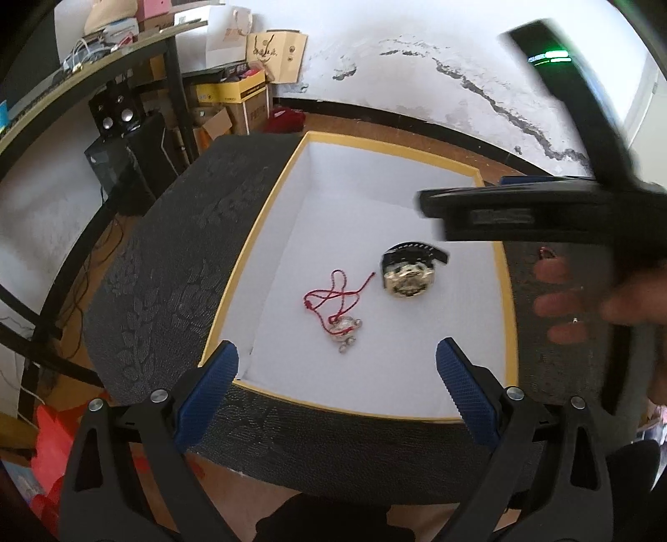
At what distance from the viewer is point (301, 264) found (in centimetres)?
32.0

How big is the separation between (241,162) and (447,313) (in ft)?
1.43

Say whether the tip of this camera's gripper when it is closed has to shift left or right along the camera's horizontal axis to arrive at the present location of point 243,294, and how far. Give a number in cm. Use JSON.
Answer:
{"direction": "left", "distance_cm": 7.9}

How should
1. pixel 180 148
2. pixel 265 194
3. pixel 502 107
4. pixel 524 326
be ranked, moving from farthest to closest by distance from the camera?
pixel 502 107 > pixel 180 148 > pixel 265 194 > pixel 524 326

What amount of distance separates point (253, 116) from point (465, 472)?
1535 millimetres

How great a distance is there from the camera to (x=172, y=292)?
0.944 ft

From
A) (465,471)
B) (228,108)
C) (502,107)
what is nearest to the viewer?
(465,471)

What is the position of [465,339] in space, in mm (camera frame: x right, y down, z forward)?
(155, 81, 267)

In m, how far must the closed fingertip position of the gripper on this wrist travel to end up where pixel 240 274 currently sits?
0.11

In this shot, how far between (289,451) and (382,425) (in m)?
0.10

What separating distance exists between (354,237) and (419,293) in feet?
0.38

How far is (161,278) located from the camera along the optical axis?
0.973ft

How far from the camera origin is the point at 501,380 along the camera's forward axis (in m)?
0.17

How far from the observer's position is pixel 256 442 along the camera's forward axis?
207 mm

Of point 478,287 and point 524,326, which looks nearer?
point 478,287

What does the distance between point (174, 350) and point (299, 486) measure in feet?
0.67

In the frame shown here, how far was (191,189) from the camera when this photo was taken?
38.9cm

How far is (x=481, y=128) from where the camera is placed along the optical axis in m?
1.25

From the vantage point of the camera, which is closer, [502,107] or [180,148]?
[180,148]

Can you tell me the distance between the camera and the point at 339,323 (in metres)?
0.28

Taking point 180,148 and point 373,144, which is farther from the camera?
point 180,148

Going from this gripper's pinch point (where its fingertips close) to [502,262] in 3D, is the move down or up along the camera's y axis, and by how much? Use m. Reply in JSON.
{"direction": "up", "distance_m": 0.043}

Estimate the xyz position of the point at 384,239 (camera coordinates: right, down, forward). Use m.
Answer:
(0.070, -0.043, 0.349)

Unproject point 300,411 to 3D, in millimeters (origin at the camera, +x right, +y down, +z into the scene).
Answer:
(-34, 143, 230)

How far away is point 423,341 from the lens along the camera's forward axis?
27.7cm

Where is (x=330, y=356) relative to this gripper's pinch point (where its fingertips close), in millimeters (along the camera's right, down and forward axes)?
(-4, 57, 132)

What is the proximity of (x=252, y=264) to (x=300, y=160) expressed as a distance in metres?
0.16
